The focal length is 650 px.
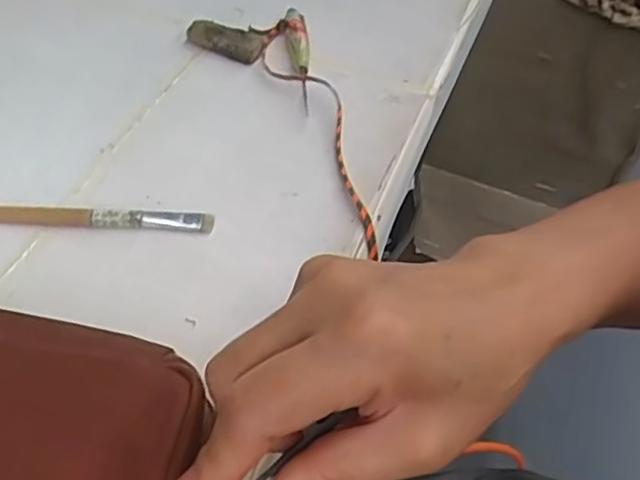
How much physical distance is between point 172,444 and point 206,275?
0.13 m

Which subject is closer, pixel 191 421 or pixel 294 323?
pixel 294 323

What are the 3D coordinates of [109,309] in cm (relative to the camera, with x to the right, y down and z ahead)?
(-10.0, 3.3, 30.9)

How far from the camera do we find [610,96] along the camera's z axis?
0.74m

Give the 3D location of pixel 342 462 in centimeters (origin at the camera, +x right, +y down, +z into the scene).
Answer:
(0.7, 6.9, 20.1)

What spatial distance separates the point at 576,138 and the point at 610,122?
0.157ft

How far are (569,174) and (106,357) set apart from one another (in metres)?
0.75

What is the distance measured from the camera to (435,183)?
0.90 m

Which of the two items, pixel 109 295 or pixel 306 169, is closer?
pixel 109 295

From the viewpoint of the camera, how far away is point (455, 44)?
0.46m

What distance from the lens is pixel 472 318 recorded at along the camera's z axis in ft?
0.68

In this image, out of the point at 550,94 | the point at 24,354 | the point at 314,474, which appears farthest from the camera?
the point at 550,94

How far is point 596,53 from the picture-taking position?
27.09 inches

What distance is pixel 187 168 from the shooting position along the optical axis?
14.61 inches

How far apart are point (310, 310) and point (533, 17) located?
1.891ft

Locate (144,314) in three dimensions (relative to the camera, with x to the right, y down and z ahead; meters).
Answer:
(-0.084, 0.035, 0.309)

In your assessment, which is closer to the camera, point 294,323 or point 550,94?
point 294,323

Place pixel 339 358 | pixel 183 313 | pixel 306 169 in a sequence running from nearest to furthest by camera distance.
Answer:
1. pixel 339 358
2. pixel 183 313
3. pixel 306 169

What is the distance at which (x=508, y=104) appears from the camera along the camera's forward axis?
2.563ft

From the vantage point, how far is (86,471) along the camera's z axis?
0.20 m

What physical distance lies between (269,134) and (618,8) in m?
0.46

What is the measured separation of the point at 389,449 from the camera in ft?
0.66

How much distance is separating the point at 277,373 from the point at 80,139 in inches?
9.83
